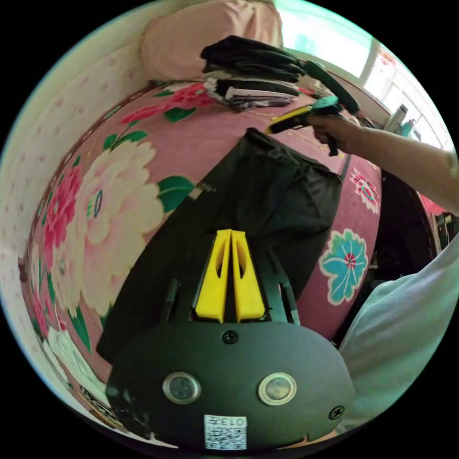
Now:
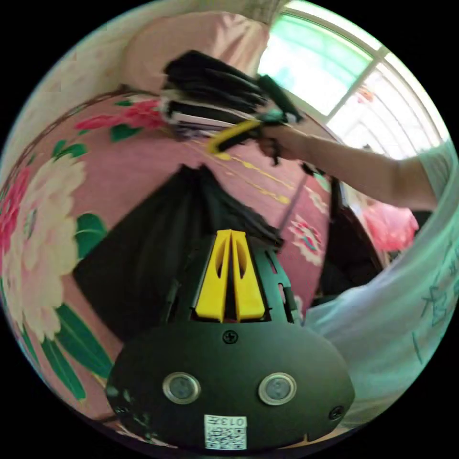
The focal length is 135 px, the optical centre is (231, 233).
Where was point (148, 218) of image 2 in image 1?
[235, 169]
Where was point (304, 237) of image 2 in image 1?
[363, 188]
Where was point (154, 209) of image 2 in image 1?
[238, 162]
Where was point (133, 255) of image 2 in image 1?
[228, 197]
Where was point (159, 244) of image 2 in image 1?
[250, 187]
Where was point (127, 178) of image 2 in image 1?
[203, 144]
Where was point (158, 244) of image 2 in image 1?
[249, 187]
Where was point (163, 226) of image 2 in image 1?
[250, 174]
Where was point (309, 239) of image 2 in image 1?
[367, 190]
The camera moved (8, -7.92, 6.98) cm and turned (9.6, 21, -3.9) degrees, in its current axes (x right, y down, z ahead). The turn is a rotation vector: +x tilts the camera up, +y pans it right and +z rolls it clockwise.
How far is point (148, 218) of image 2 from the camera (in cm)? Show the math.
Match in image 1: (235, 169)
Lens distortion: too large to triangulate
Estimated depth: about 26.6 cm
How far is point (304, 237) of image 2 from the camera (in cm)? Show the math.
Match in image 1: (363, 188)
Lens distortion: too large to triangulate
Estimated depth: about 43.2 cm
